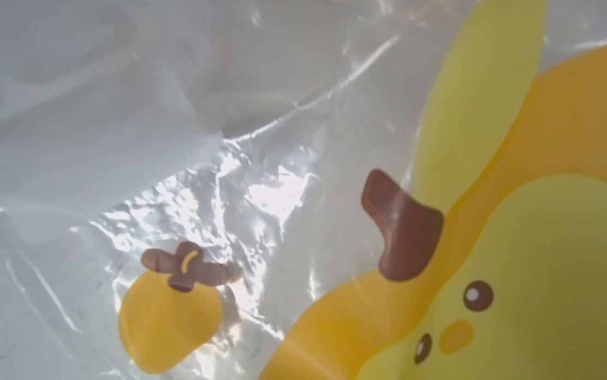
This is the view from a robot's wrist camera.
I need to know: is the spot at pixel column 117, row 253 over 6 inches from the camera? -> no
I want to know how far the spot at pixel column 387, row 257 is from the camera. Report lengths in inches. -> Its depth is about 3.9 inches.
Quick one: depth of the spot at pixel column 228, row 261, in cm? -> Approximately 10.2 centimeters.
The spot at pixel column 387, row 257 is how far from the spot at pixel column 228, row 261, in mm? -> Straight line: 44 millimeters.
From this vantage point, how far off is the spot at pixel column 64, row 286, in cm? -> 11.2 centimeters from the camera.
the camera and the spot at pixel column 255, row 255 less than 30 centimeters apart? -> yes
